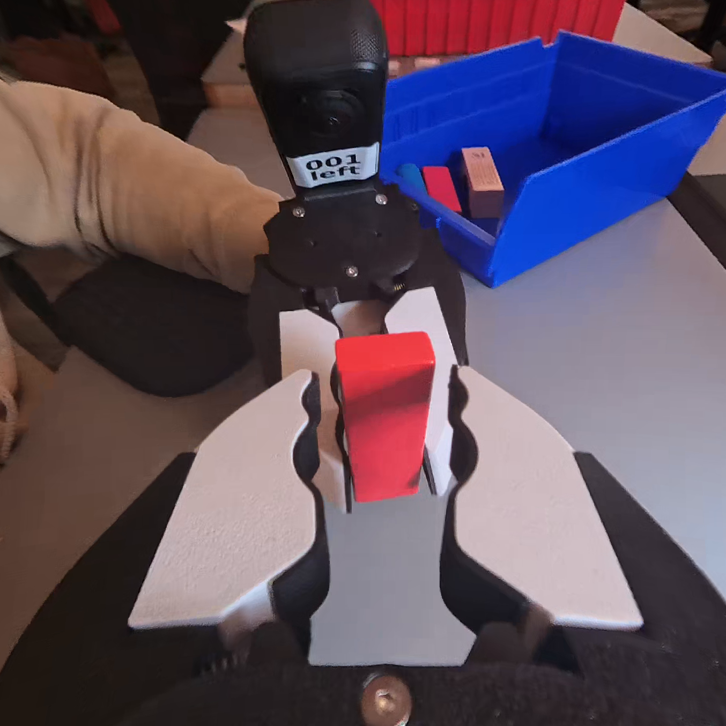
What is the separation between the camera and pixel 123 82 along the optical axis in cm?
325.4

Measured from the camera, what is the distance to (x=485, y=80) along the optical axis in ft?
1.596

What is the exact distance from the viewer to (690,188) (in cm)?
46.9

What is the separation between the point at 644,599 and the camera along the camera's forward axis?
0.059 meters

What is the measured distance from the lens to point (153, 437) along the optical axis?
0.295 m

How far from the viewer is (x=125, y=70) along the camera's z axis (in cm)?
343.7

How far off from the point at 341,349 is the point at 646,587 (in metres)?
0.095

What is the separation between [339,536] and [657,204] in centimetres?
46.6

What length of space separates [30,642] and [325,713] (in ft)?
0.143

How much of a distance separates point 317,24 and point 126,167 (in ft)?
0.917

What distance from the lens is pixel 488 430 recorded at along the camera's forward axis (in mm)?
97

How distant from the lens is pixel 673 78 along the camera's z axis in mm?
430

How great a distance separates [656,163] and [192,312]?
420 millimetres

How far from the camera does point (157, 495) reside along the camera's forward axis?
0.272ft

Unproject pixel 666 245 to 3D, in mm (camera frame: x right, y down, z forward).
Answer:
(288, -108, 405)

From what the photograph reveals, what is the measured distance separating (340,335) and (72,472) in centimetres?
21.3

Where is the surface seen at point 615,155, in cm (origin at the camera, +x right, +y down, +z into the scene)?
(19.4, -15.6, 33.6)

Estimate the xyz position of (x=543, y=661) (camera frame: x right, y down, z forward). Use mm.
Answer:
(28, 46, 61)
